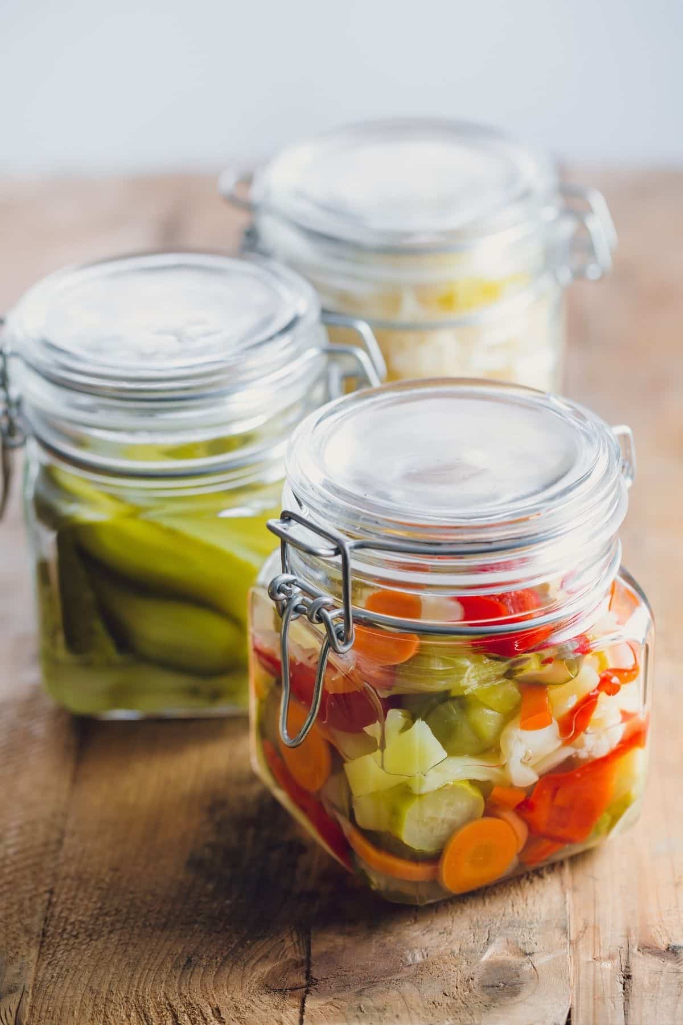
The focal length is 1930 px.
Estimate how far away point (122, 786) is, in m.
0.59
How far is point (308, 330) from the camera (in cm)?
60.6
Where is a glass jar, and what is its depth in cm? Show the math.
Position in the image: (452, 638)
Opposite edges: (448, 896), (460, 379)
Size in pixels = sqrt((460 - 448)^2 + (896 - 379)^2) = 517 px
Actual size: about 13.8 cm
Distance from the camera = focal length * actual size / size in pixels = 1930 * 13.8 / 517 = 51.5 cm
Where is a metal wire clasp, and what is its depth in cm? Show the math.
Position in the image: (308, 606)
Opposite edges: (298, 745), (311, 522)
Size in pixels = sqrt((311 - 298)^2 + (745 - 522)^2) = 223 px
Actual size: about 5.9 cm
Distance from the camera = focal length * actual size / size in pixels = 1930 * 5.9 / 223 = 51.1 cm
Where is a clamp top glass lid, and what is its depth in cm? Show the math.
Position in the image: (457, 462)
Opposite edges: (288, 459), (620, 468)
Size in pixels = sqrt((620 - 288)^2 + (468 - 459)^2) = 332 px
Actual size: about 9.0 cm
Distance from the camera = focal length * actual size / size in pixels = 1930 * 9.0 / 332 = 52.3 cm
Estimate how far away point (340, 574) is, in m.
0.51
